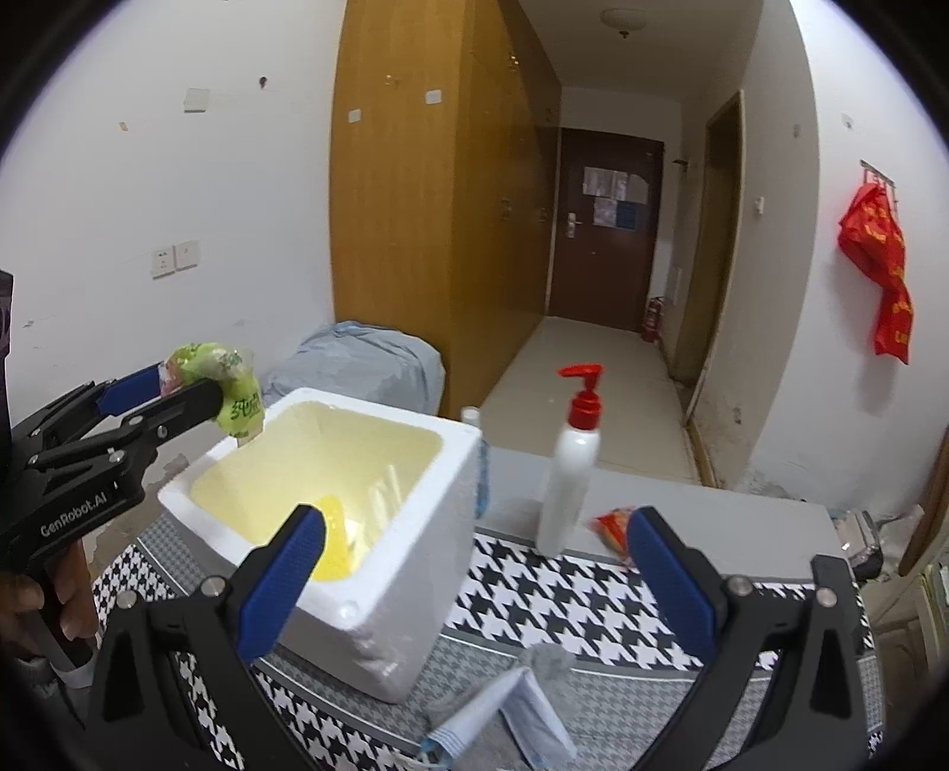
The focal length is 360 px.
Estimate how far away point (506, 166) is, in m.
1.603
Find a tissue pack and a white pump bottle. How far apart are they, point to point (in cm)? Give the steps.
Tissue pack: pixel (223, 380), depth ≈ 13.8 cm
White pump bottle: pixel (570, 469), depth ≈ 29.5 cm
Gap across the image ≈ 20.6 cm
Depth gap = 29.5 − 13.8 = 15.7 cm
Distance = √(gap across the image² + depth gap²) = √(20.6² + 15.7²) = 25.9 cm
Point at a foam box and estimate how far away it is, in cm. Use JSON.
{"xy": [380, 623], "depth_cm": 14.4}
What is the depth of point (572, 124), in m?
2.718
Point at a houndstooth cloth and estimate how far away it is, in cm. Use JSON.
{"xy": [594, 588], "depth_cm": 31.2}
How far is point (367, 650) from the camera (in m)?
0.142
